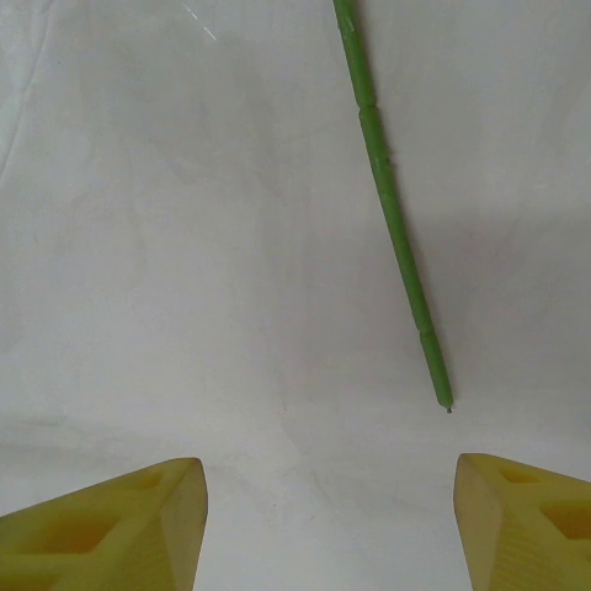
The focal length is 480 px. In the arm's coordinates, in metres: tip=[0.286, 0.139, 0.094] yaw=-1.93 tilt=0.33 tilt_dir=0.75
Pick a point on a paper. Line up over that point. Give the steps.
Paper: pixel (150, 246)
Going straight down, the gripper lands at: (395, 330)
Offset right in the image ≈ -0.094 m
Offset up in the image ≈ 0.026 m
Image right, in the arm's axes = (cos(yaw), sin(yaw)) = (cos(-1.93), sin(-1.93)) = (-0.352, -0.936)
Image up, in the arm's axes = (-sin(yaw), cos(yaw)) = (0.936, -0.352)
Move = offset right × image right + offset up × image up = -0.094 × (-0.352, -0.936) + 0.026 × (0.936, -0.352) = (0.057, 0.079) m
Target = tip + move = (0.286, 0.139) + (0.057, 0.079) = (0.343, 0.218) m
Length of the move = √(0.057² + 0.079²) = 0.097 m
Lined up already (within 0.02 m)? 0.097 ≥ 0.02, so no
